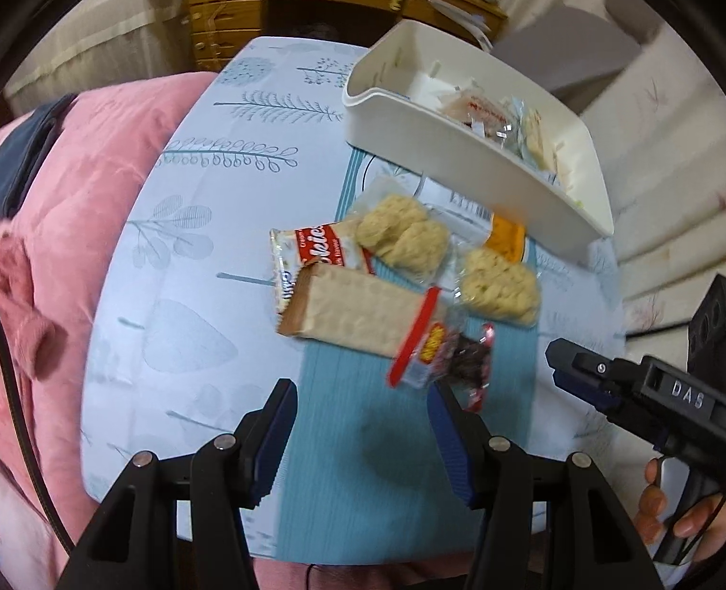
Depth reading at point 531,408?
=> 249 mm
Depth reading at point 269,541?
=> 167 mm
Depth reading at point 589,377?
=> 122 mm
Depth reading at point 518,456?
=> 66 mm
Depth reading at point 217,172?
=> 243 mm
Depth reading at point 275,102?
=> 283 mm
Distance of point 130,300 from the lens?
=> 195 mm
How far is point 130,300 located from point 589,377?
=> 338 mm
